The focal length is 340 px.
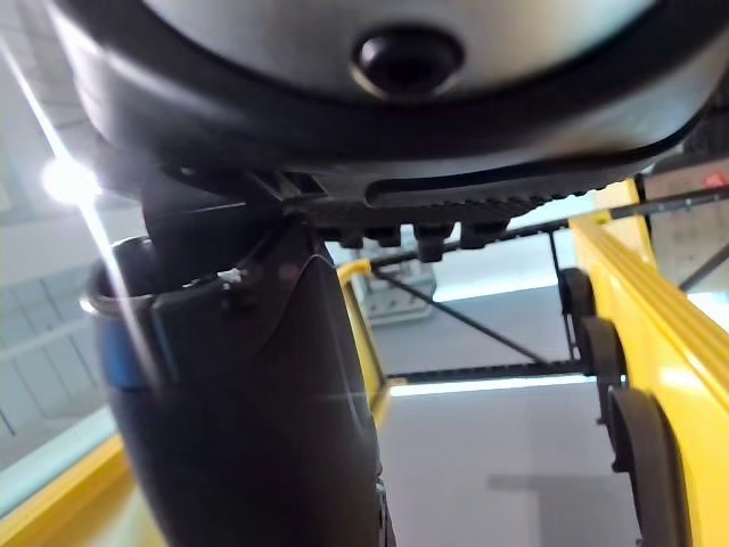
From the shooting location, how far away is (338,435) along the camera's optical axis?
62 mm

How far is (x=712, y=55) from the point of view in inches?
1.65

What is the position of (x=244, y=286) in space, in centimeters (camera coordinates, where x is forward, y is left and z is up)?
(5.2, 1.9, -0.1)

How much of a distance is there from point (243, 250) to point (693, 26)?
6.9 cm

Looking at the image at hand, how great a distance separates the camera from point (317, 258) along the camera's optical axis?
6.2 cm

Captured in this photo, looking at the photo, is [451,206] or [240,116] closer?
[240,116]

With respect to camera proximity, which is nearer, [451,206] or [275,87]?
[275,87]

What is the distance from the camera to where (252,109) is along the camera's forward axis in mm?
44

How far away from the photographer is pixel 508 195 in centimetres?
6.1

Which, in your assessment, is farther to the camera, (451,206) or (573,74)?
(451,206)

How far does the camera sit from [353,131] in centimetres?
4.5

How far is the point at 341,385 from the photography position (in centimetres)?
6.2

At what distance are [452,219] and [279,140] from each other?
3.9cm

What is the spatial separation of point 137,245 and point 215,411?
3.1 centimetres

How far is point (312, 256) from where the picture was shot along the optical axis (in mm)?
62

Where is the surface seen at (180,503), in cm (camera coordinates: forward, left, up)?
(5.2, 2.9, -3.4)

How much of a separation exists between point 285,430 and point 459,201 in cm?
4.9

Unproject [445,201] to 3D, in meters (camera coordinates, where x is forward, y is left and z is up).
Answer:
(0.061, -0.013, 0.014)

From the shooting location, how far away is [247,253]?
6.0cm
